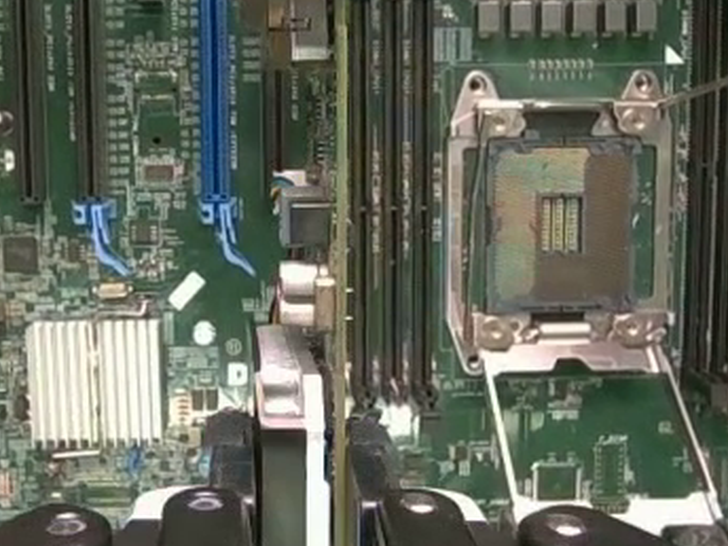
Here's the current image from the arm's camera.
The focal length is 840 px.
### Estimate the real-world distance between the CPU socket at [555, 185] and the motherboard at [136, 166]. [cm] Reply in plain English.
The distance of the CPU socket at [555, 185] from the motherboard at [136, 166] is about 14.1 centimeters.

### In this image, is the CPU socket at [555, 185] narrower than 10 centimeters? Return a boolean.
True

